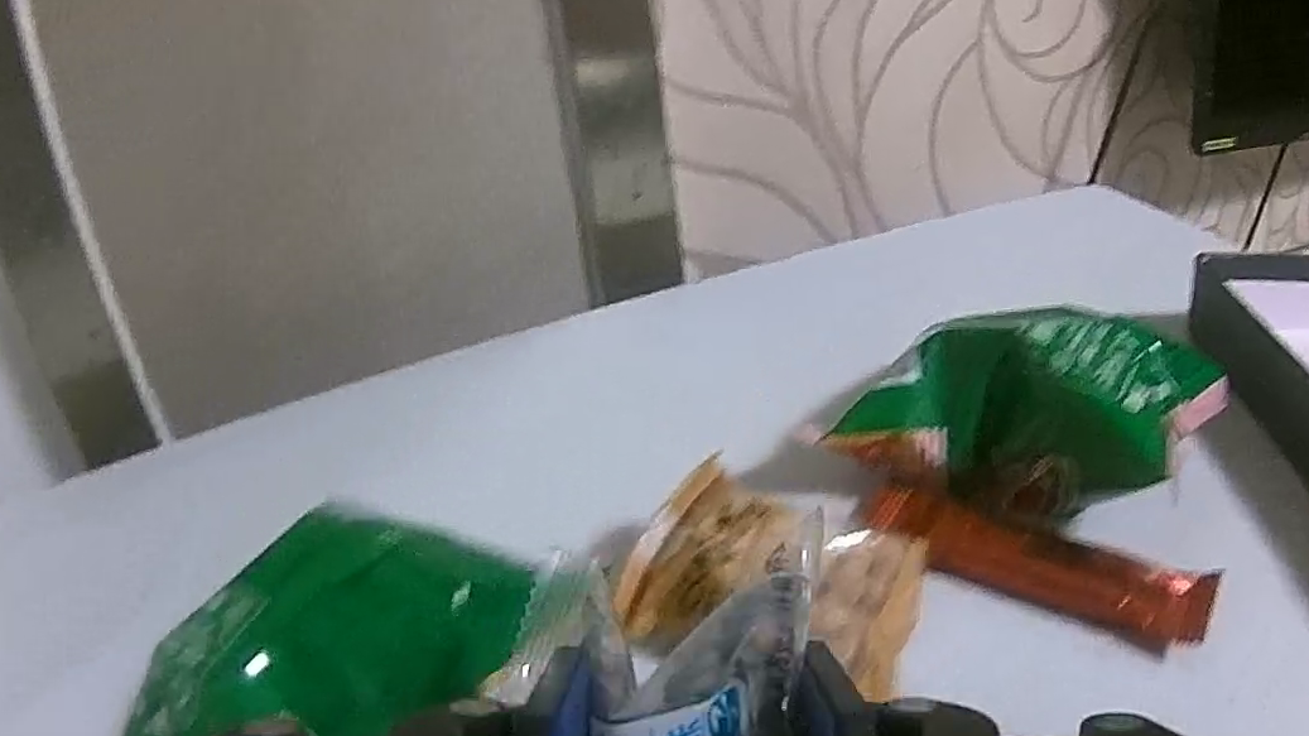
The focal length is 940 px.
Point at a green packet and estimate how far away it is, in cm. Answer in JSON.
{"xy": [1018, 410], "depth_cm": 29.0}
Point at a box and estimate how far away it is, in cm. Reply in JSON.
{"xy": [1290, 308], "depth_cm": 39.0}
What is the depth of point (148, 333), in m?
0.465
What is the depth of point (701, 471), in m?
0.283
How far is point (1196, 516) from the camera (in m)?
0.303
